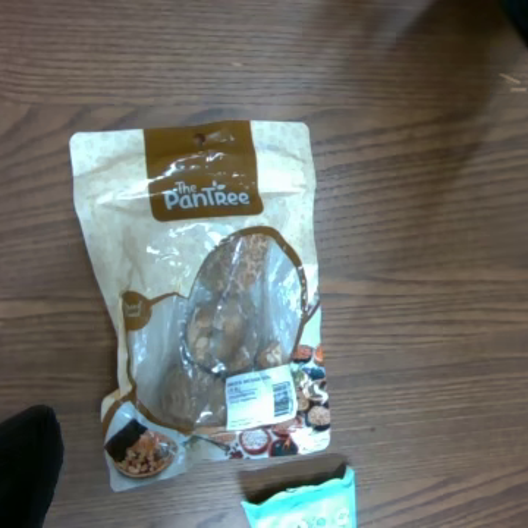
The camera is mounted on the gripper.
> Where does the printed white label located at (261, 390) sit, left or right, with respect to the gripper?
Left.
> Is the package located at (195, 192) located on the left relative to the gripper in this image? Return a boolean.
true
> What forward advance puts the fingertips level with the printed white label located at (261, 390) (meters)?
Approx. 0.175 meters.
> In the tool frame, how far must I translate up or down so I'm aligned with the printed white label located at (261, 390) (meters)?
Go 0.141 meters down.
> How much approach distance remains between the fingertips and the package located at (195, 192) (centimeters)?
The package located at (195, 192) is 21.5 centimeters ahead.
